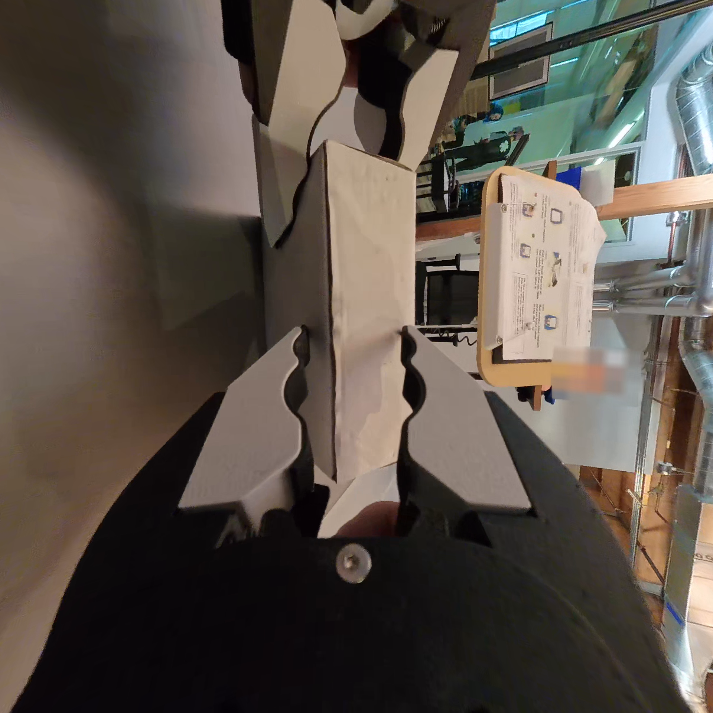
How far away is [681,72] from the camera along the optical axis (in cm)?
261.0

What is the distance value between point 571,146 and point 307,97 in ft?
18.673

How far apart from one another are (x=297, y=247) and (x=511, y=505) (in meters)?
0.145

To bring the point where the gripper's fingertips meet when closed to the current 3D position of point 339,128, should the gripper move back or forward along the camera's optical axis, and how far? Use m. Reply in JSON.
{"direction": "forward", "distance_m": 0.178}

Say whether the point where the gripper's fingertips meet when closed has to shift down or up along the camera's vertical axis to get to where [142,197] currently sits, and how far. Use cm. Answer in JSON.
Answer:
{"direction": "up", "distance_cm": 6.0}

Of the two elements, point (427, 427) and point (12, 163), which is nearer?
point (427, 427)

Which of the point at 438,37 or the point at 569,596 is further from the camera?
the point at 438,37

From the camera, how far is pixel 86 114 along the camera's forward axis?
0.392 ft

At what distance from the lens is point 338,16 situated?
0.124m

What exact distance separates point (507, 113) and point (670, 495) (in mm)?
5283

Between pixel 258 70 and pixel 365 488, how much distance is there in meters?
0.402

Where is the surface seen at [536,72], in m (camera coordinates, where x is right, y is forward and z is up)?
(1.042, 1.733, 1.646)

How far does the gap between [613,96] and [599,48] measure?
27.52 inches

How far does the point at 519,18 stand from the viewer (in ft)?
14.392

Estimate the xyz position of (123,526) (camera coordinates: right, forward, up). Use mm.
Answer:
(-45, 58, -33)

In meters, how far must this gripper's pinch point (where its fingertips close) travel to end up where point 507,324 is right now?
0.386

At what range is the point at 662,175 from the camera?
3014 mm

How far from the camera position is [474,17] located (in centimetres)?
12.6

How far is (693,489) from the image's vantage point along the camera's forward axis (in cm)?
257.9

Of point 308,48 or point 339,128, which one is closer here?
point 308,48

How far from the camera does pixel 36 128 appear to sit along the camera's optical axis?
0.107 m

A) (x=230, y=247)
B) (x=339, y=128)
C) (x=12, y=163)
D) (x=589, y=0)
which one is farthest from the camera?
(x=589, y=0)

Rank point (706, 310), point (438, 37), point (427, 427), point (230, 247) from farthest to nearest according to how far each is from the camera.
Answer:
1. point (706, 310)
2. point (230, 247)
3. point (438, 37)
4. point (427, 427)

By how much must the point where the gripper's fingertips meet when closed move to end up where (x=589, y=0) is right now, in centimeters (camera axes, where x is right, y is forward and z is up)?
(312.6, 386.1, 475.6)

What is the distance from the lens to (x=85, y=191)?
120mm

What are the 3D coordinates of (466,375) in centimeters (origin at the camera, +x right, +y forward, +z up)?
(3.6, 9.9, -0.6)

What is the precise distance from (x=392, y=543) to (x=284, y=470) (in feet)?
0.093
